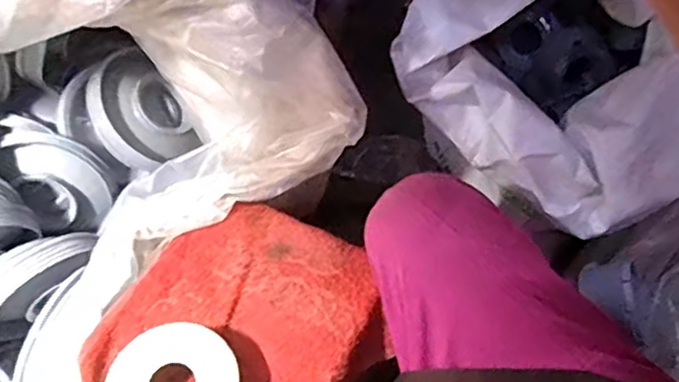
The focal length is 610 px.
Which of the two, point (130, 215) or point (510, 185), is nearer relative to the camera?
point (130, 215)

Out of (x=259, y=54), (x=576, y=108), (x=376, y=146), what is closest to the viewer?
(x=259, y=54)

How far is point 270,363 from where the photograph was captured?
0.519 m

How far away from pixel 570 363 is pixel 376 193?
20.95 inches

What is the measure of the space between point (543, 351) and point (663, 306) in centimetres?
28.3

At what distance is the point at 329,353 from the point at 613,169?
336 millimetres

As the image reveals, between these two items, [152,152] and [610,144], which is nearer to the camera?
[610,144]

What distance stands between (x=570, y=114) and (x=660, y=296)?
228 mm

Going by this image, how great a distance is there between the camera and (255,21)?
494mm

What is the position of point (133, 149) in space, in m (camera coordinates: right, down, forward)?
(-0.212, -0.042, 0.691)

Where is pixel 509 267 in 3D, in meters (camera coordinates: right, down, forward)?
(0.135, 0.061, 0.475)

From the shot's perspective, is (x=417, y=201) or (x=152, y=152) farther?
(x=152, y=152)

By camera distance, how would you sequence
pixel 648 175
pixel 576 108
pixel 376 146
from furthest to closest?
pixel 376 146 → pixel 576 108 → pixel 648 175

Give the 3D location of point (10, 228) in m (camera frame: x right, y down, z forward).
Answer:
(-0.320, 0.039, 0.662)

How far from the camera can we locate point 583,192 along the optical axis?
0.600 m

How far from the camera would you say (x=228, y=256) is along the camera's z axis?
0.568 m

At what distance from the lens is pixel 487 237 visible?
1.614ft

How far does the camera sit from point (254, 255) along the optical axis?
1.858 feet

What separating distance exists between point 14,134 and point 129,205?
0.611ft

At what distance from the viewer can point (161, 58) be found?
2.004 feet

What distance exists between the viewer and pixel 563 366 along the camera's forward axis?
1.431 feet

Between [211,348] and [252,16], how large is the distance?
0.850ft

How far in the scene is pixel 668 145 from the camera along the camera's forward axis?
580 mm
